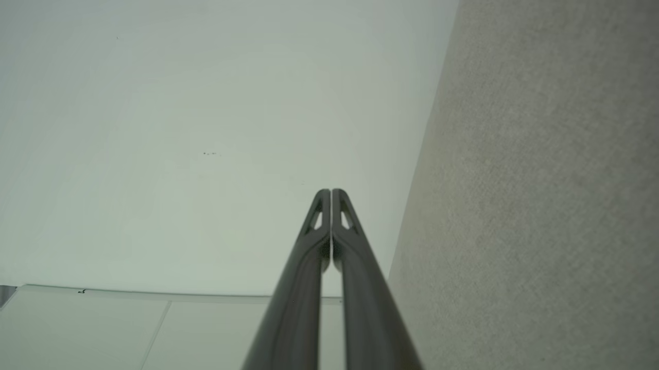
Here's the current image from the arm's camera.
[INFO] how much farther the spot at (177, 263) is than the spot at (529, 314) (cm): 78.2
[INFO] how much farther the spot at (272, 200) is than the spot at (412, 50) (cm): 25.4
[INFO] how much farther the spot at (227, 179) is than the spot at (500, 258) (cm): 54.1
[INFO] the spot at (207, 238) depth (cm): 86.6
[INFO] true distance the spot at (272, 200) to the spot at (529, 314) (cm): 68.6
